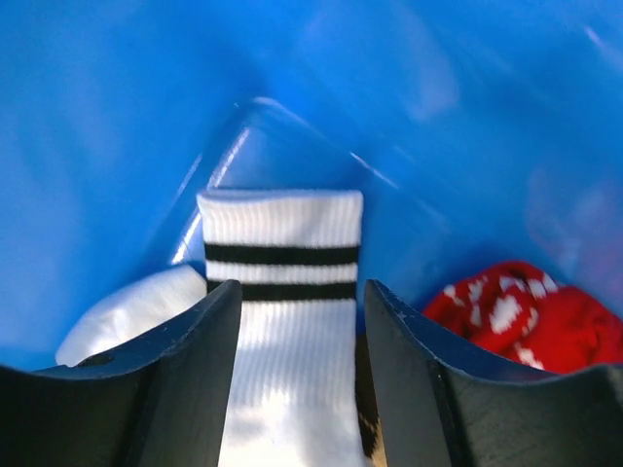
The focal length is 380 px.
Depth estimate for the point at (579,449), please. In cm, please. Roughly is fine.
Approximately 4 centimeters.

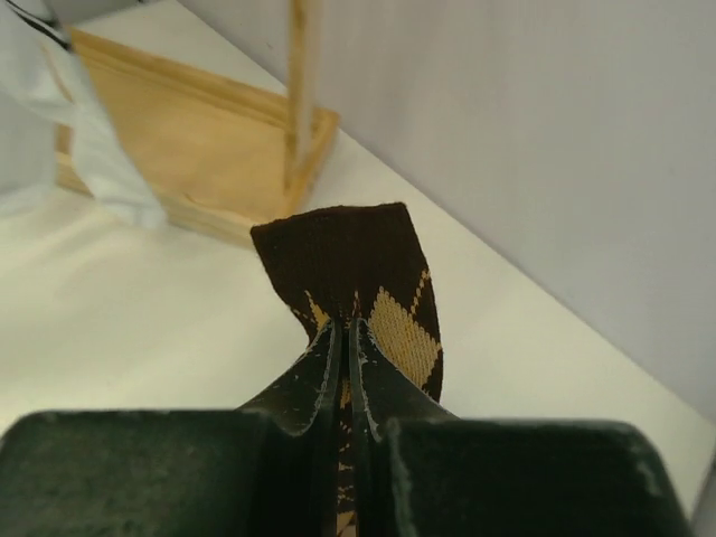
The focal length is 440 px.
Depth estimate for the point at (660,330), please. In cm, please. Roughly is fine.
Approximately 52 centimeters.

